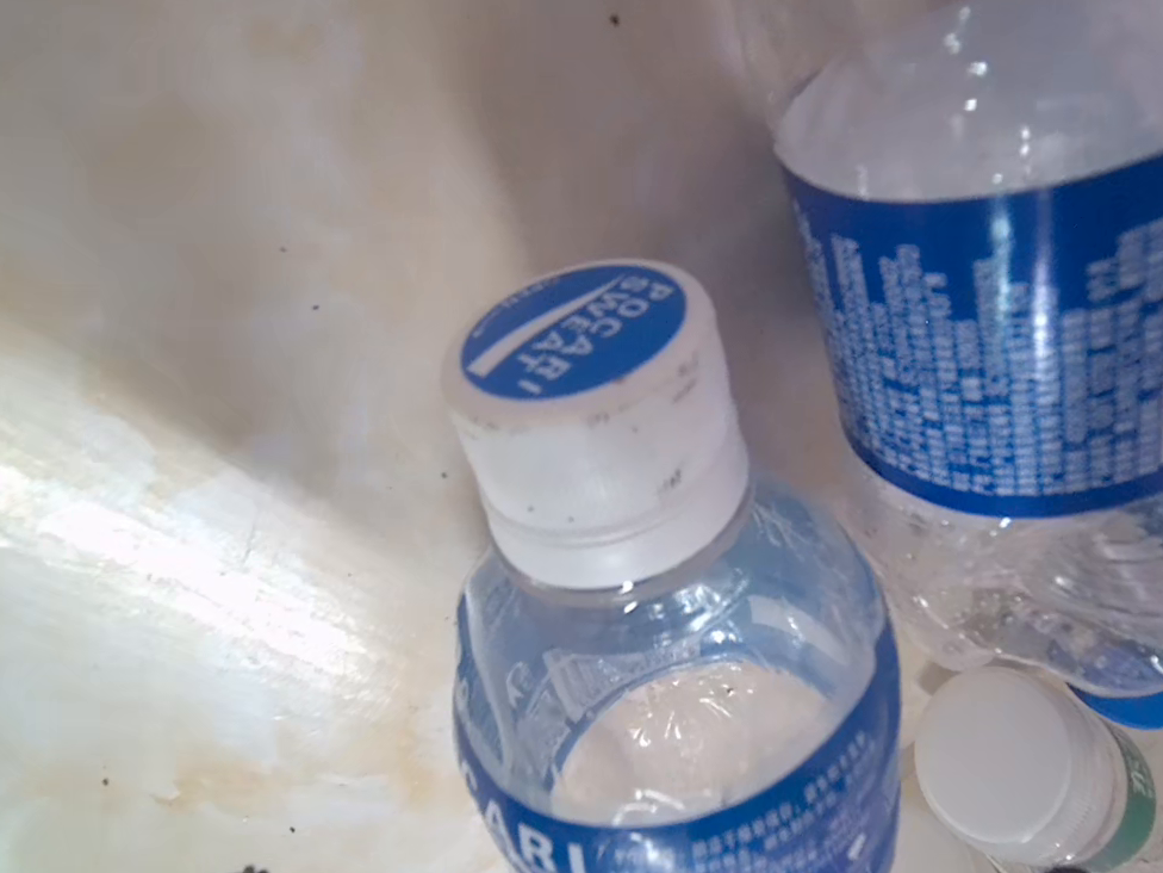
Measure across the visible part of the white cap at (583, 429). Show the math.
True size ≈ 2.8 cm
Edge pixels: (470, 462), (729, 388)
Size in pixels = √((729 − 470)² + (462 − 388)²) = 269 px
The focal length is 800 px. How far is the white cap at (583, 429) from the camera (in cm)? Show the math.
Depth = focal length × true size / size in pixels = 800 × 2.8 / 269 = 8.3 cm
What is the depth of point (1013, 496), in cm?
9.8
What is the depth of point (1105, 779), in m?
0.186
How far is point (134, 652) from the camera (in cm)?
12.0
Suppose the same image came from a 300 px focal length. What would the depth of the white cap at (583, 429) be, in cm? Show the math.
Depth = focal length × true size / size in pixels = 300 × 2.8 / 269 = 3.1 cm
